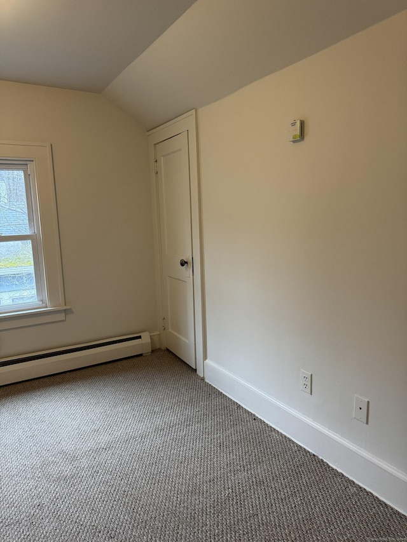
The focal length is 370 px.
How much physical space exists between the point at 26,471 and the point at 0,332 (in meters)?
1.31

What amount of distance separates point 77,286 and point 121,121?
1474mm

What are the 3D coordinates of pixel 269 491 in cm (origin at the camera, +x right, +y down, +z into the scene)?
(31, 103, 173)

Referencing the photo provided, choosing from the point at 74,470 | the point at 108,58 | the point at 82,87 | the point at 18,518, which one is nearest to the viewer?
the point at 18,518

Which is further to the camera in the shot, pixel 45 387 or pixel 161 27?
pixel 45 387

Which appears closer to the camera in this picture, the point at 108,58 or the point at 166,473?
the point at 166,473

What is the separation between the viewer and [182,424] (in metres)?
2.30

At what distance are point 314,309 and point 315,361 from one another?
0.28 meters

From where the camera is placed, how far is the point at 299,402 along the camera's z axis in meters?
2.07

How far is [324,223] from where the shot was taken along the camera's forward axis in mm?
1809

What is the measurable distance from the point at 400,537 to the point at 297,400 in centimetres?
74

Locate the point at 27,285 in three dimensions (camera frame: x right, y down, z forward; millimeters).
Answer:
(-1445, 120, 3031)

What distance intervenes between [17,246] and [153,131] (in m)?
1.48

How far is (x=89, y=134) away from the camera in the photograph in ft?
10.1

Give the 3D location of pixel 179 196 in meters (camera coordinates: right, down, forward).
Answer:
(-0.19, -0.61, 2.99)

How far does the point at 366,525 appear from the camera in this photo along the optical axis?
1527 mm

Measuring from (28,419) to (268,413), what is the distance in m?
1.55

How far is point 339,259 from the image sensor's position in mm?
1753

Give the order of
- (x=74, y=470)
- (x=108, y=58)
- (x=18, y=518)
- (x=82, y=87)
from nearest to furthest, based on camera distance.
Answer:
1. (x=18, y=518)
2. (x=74, y=470)
3. (x=108, y=58)
4. (x=82, y=87)

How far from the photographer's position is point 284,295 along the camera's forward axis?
210cm

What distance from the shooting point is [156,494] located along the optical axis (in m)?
1.73

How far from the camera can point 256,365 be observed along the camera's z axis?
2375 millimetres

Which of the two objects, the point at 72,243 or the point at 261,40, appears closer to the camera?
the point at 261,40
